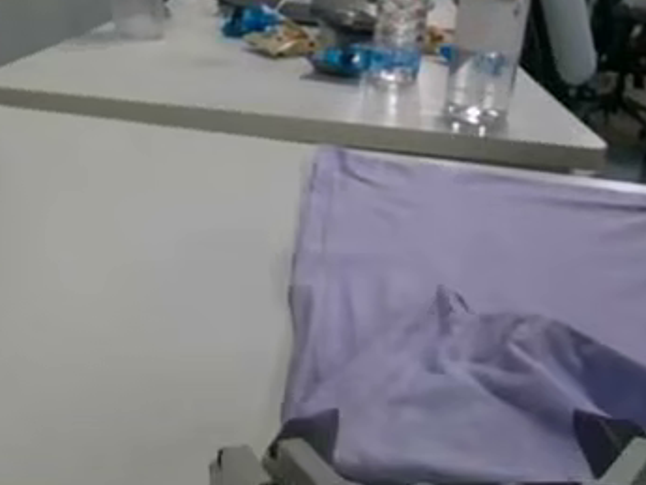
depth reading for the point at <562, 23>: 1997 mm
nearest pick (the point at <564, 388>, the point at <562, 8>): The point at <564, 388>
the point at <178, 85> z distance from camera: 643 mm
distance from the point at <178, 85> to the point at <92, 126>: 156 mm
straight-line distance the point at <233, 272> to the point at <562, 8>: 2001 mm
larger camera distance the point at <92, 126> or the point at <233, 272>: The point at <92, 126>
estimated depth of the point at <630, 364>: 262 mm
